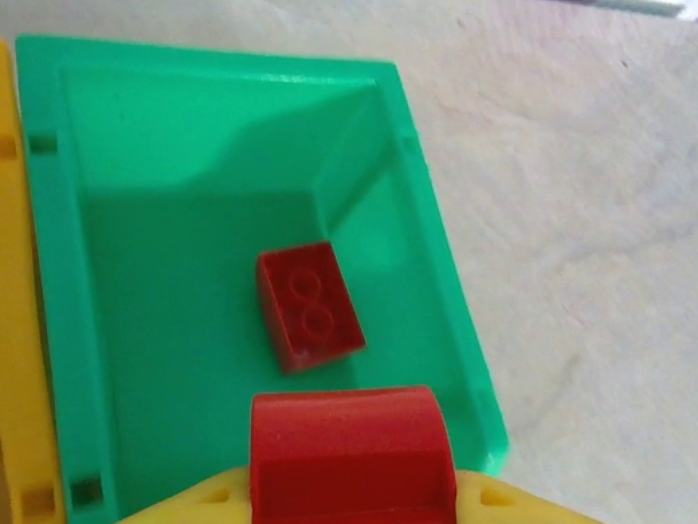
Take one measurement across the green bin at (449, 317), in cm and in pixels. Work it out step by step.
True size ≈ 11.9 cm
Edge pixels: (43, 289), (446, 235)
Size in the image = √((446 - 43)² + (289 - 235)²) = 407 px
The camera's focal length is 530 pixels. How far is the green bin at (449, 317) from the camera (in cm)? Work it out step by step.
Distance from the camera = focal length · true size / size in the image = 530 · 11.9 / 407 = 15.5 cm
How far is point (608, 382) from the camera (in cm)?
28.6
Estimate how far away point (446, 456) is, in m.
0.081
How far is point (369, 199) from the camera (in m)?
0.203
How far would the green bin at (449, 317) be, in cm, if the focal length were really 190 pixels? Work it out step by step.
Distance from the camera = focal length · true size / size in the image = 190 · 11.9 / 407 = 5.6 cm
